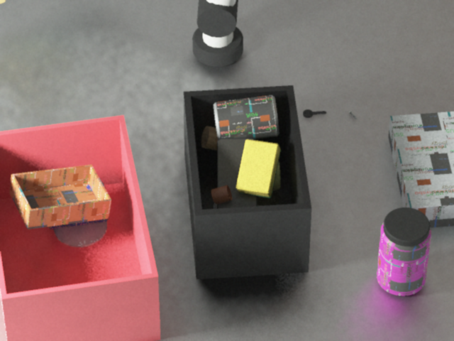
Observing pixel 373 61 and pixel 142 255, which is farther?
pixel 373 61

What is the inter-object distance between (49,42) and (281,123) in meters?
0.553

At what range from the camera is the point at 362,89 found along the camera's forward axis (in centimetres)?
378.3

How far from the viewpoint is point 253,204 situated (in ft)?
11.344

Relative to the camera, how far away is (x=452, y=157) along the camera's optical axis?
3.581m

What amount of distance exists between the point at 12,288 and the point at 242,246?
41.4 centimetres

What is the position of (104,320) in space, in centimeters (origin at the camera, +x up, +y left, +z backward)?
(-25.2, 20.6, -330.1)

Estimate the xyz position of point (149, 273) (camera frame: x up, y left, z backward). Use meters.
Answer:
(-0.171, 0.129, -3.248)

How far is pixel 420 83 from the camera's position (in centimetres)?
379.5

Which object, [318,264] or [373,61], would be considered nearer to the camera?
[318,264]

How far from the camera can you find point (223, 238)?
338.5 cm

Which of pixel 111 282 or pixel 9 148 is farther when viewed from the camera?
pixel 9 148

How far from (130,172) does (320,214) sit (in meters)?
0.377

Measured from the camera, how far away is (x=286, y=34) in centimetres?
388.8

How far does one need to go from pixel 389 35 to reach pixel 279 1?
0.775 ft

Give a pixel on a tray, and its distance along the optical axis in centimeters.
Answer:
(59, 197), 346.6 centimeters

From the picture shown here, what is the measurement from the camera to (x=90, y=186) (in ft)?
11.489

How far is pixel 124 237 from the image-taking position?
3.523 metres

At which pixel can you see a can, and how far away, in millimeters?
(247,118), 3485 millimeters
